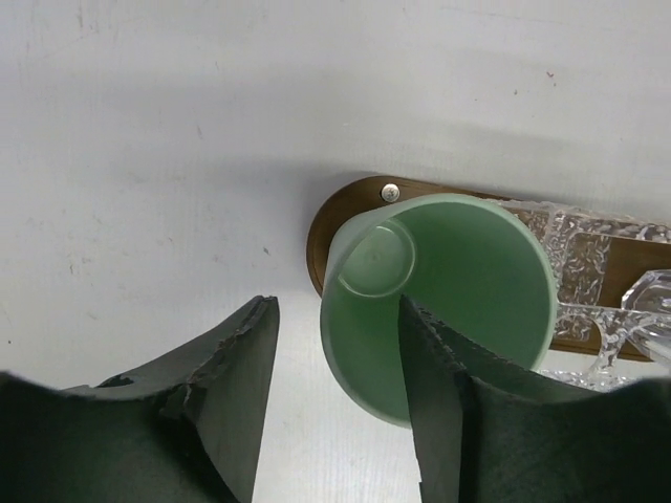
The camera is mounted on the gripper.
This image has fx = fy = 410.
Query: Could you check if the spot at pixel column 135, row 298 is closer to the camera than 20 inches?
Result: Yes
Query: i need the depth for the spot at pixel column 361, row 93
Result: Estimated at 278 millimeters.
